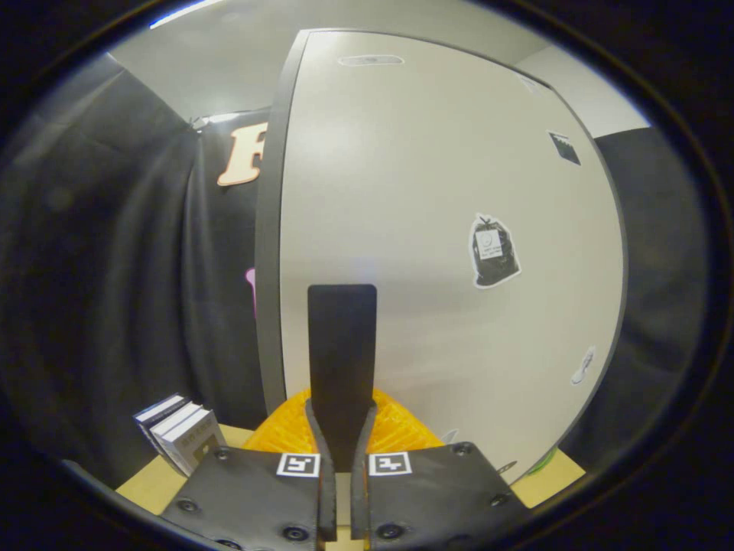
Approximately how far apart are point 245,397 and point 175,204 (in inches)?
31.57

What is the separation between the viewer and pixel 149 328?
20.63 inches

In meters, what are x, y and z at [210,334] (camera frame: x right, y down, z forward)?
(-0.499, 0.216, 0.671)

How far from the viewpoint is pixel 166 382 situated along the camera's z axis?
532mm

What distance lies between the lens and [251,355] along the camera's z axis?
0.682 m

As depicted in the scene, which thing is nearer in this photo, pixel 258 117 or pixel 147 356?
pixel 147 356

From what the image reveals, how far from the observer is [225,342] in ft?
2.214

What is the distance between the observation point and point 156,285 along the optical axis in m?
0.575

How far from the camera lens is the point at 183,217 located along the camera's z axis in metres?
0.693

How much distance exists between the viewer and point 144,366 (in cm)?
46.9

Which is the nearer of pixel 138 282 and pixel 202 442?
pixel 202 442

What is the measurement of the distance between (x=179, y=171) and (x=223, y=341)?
732 millimetres

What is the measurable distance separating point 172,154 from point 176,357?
2.727 ft

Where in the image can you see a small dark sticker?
[564,148]

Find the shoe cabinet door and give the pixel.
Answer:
[429,229]

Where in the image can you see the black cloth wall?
(100, 291)

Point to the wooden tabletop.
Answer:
[154,486]

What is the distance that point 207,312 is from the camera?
0.675 metres

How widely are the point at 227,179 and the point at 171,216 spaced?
0.245m

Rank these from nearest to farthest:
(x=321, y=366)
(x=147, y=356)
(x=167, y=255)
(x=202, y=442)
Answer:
(x=321, y=366) → (x=202, y=442) → (x=147, y=356) → (x=167, y=255)

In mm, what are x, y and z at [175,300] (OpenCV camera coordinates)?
(-630, 88, 650)

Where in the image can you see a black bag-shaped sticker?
[494,251]
